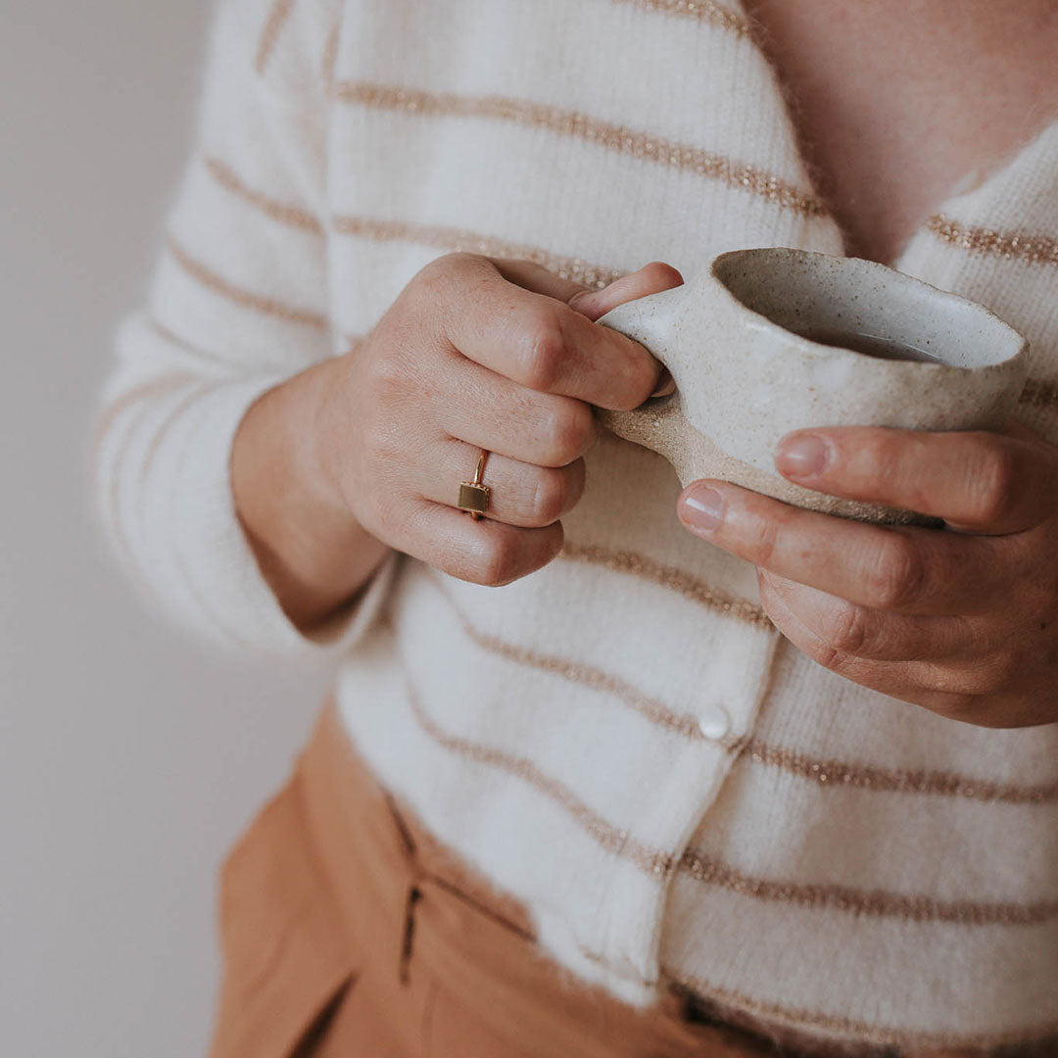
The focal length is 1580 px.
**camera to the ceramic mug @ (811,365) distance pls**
~40.2 cm

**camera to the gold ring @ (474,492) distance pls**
~47.3 cm

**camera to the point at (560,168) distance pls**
~54.4 cm

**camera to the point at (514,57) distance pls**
~55.2 cm

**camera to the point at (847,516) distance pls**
~43.1 cm

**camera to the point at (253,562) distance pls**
~62.2 cm

